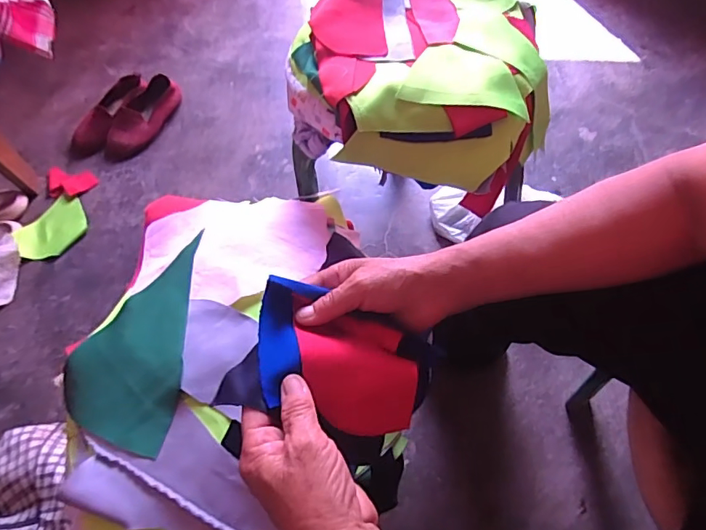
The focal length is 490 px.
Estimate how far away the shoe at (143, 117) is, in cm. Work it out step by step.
Edges: (174, 82), (107, 158)
Physical size across the view ≈ 22.1 cm
Size in the image = √((174 − 107)² + (158 − 82)²) = 101 px
Depth = focal length × physical size / size in the image = 490 × 22.1 / 101 = 107.2 cm
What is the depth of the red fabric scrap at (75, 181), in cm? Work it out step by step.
Edges: (46, 183), (98, 183)
Physical size across the view ≈ 10.5 cm
Size in the image = 98 − 46 = 52 px
Depth = focal length × physical size / size in the image = 490 × 10.5 / 52 = 98.9 cm
